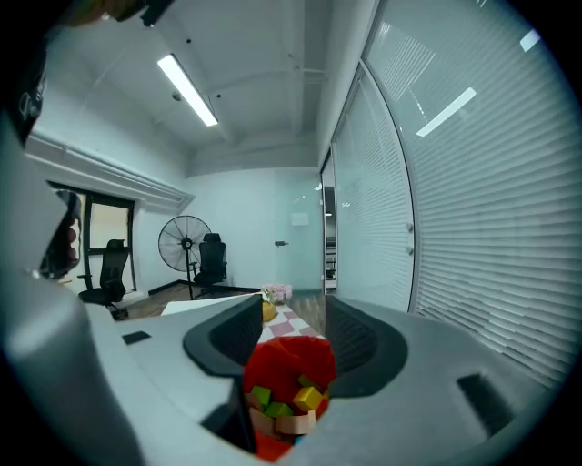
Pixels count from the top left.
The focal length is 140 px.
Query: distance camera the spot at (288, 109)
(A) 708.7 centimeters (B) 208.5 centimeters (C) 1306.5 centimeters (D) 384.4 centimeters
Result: B
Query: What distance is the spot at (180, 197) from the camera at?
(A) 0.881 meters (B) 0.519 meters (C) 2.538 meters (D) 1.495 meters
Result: C
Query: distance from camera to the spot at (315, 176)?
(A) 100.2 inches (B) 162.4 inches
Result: A
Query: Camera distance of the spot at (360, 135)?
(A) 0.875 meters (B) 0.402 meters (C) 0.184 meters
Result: A
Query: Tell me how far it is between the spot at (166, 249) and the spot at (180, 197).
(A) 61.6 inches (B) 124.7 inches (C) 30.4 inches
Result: A
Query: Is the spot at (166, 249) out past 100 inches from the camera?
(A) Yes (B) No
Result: B
